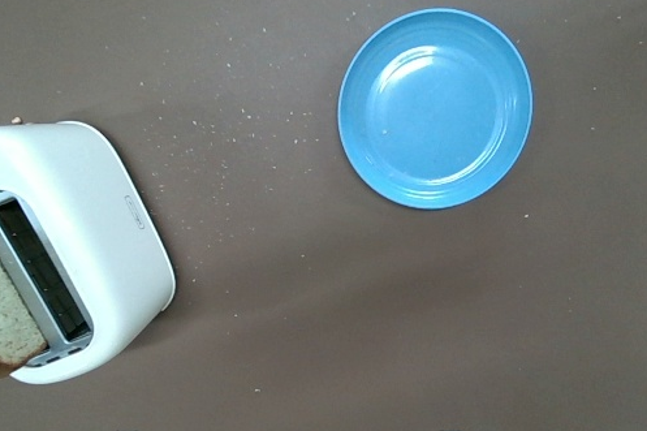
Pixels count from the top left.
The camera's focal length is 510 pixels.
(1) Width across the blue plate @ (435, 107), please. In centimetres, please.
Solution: That'd be about 19.8cm.
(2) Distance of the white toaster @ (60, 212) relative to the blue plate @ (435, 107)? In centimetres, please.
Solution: Roughly 37.2cm.
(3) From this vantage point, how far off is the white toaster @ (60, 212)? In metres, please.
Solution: 0.408m.
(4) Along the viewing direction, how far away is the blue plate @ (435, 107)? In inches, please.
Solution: I'd estimate 20.7in.
